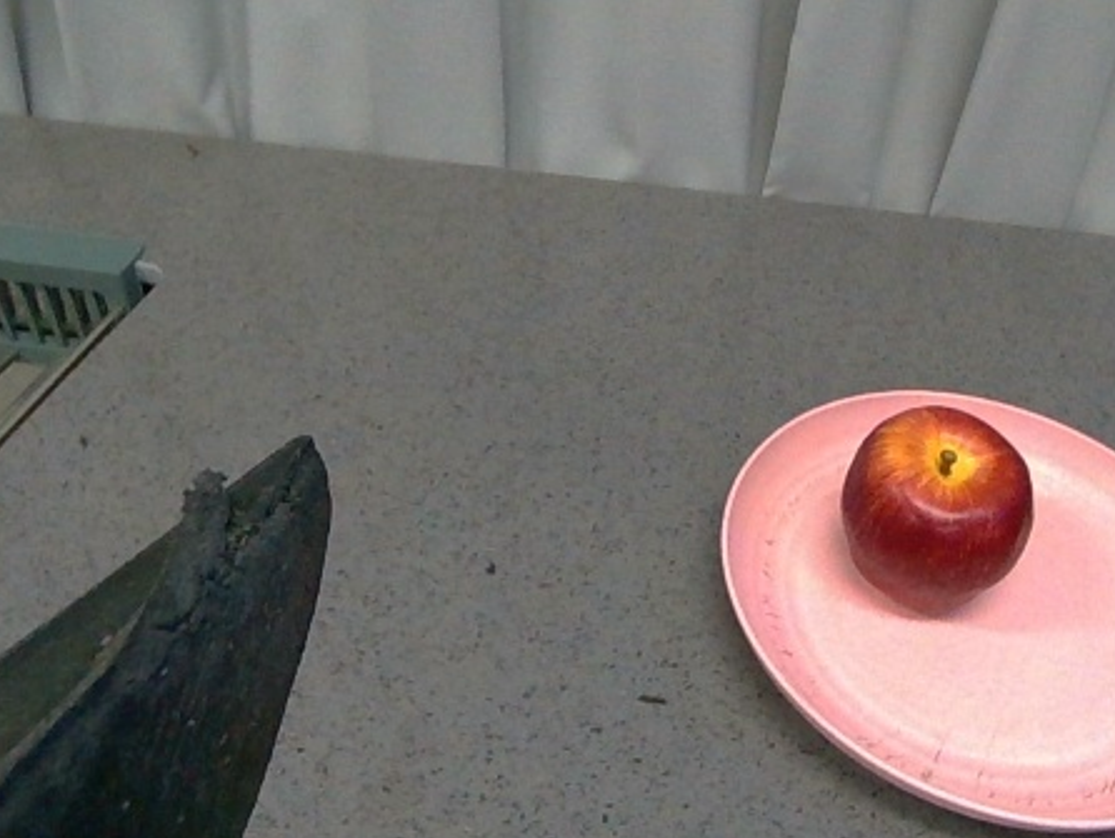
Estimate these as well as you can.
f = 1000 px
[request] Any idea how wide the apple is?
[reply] 77 mm
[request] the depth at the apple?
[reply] 402 mm
